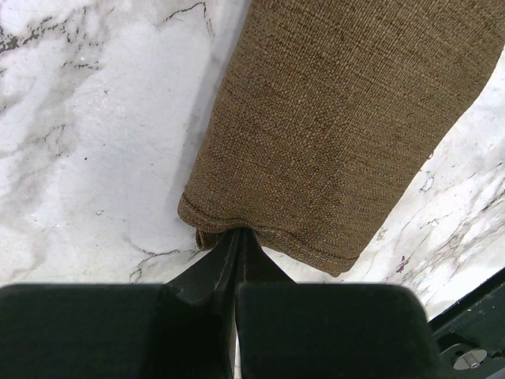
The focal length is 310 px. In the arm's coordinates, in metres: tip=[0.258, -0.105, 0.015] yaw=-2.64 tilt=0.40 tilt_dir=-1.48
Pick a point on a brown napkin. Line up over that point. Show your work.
Brown napkin: pixel (342, 91)
Where the gripper would land: (239, 227)
Error right in the image ≈ 0.033 m
Error up in the image ≈ 0.069 m
Image right, in the arm's axes = (cos(yaw), sin(yaw)) = (cos(-2.64), sin(-2.64)) = (-0.877, -0.481)
Image up, in the arm's axes = (-sin(yaw), cos(yaw)) = (0.481, -0.877)
Move = error right × image right + error up × image up = 0.033 × (-0.877, -0.481) + 0.069 × (0.481, -0.877) = (0.004, -0.076) m
Target = tip + move = (0.258, -0.105) + (0.004, -0.076) = (0.262, -0.181) m
Distance to move = √(0.004² + (-0.076)²) = 0.076 m
Lined up before the move (within 0.02 m)? 0.076 ≥ 0.02, so no
